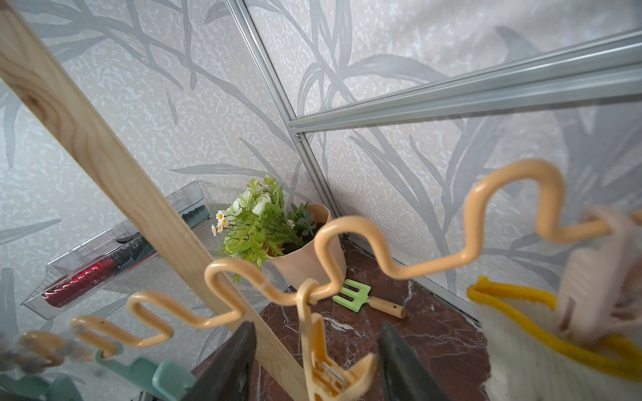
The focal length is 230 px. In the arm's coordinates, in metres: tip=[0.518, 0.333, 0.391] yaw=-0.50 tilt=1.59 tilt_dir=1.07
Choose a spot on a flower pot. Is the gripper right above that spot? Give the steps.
Flower pot: at (299, 266)
Spot straight below the gripper: (314, 330)
Error right in the image ~ -0.143 m
Error up in the image ~ 0.350 m
Image right, in the arm's axes = (cos(yaw), sin(yaw)) = (cos(-0.50), sin(-0.50)) = (0.878, -0.479)
Image up, in the arm's axes = (-sin(yaw), cos(yaw)) = (0.479, 0.878)
Move = error right * image right + error up * image up = -0.143 * (0.878, -0.479) + 0.350 * (0.479, 0.878) = (0.042, 0.376) m
Target = tip + move = (0.518, 0.333) + (0.042, 0.376) = (0.560, 0.709) m
Distance to move = sqrt(0.042**2 + 0.376**2) = 0.378 m
Lined up (within 0.02 m)? 0.378 >= 0.02, so no
